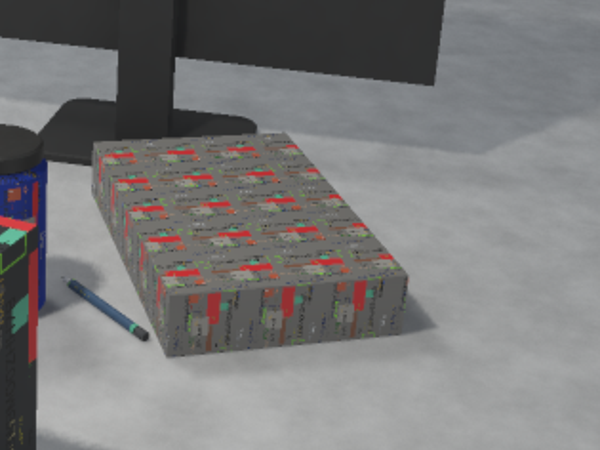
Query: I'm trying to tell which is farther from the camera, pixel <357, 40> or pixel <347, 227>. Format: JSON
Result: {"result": "pixel <357, 40>"}
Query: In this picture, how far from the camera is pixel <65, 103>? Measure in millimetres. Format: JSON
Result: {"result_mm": 1443}
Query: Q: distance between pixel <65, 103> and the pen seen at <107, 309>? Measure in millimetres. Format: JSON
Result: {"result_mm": 461}
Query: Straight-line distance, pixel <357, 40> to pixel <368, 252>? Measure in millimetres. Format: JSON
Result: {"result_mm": 321}
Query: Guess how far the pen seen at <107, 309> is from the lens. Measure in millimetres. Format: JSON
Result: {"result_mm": 1042}
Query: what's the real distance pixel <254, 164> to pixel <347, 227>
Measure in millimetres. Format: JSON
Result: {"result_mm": 147}
